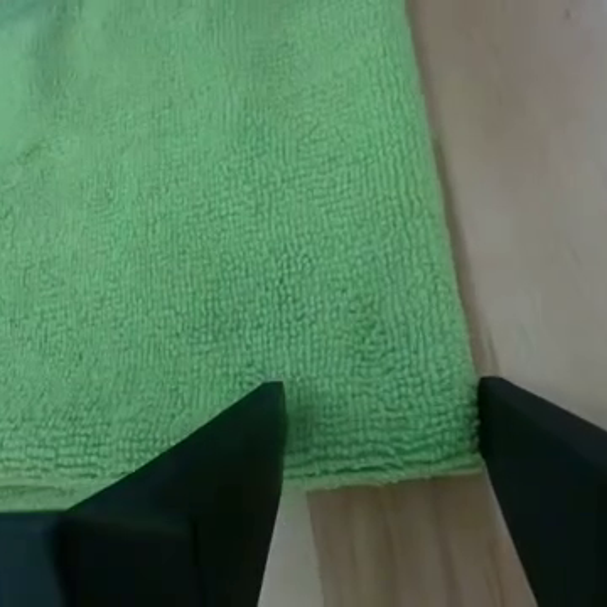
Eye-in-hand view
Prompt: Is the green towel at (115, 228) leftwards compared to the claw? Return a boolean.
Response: true

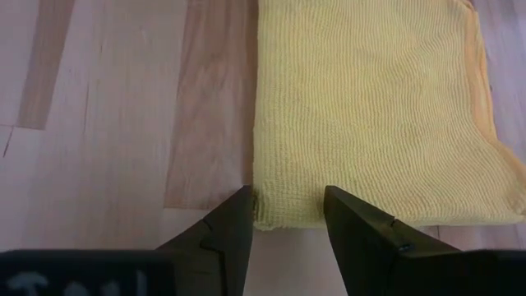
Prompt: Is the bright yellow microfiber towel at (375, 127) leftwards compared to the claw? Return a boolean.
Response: false

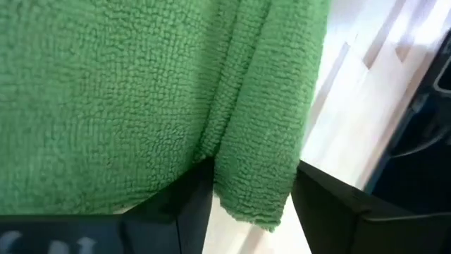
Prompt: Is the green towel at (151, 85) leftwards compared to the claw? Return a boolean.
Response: true

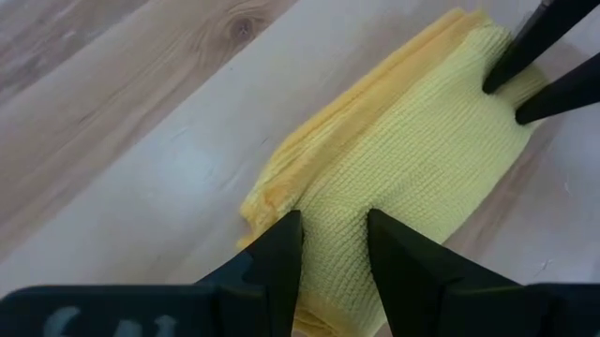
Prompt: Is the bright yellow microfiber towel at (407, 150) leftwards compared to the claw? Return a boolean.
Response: false

